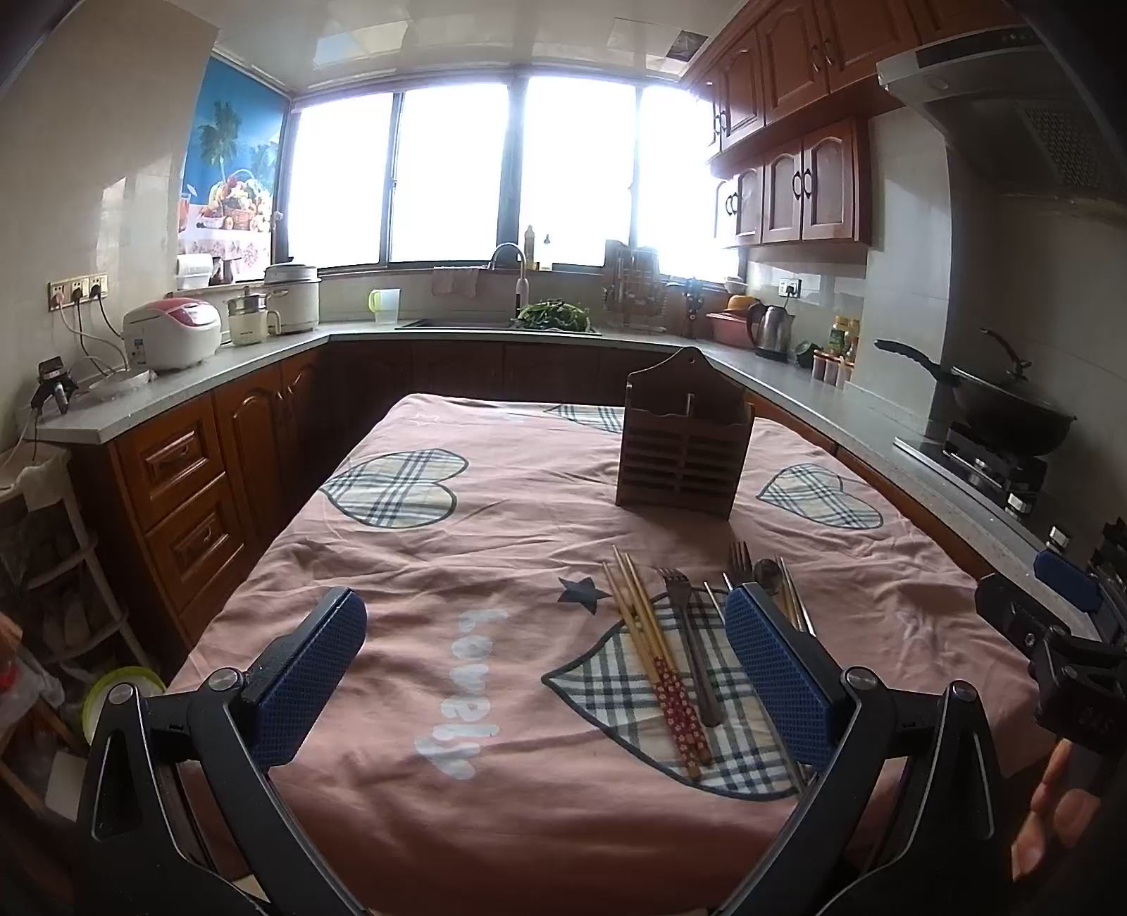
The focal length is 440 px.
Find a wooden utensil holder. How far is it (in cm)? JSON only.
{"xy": [687, 428], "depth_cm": 45.6}
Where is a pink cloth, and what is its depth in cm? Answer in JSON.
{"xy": [546, 819], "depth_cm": 16.6}
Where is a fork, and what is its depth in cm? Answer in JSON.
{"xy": [678, 590], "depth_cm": 35.6}
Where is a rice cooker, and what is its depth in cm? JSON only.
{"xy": [185, 342], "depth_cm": 89.8}
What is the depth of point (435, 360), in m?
1.577
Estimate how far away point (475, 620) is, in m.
0.316
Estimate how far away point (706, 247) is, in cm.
199.4
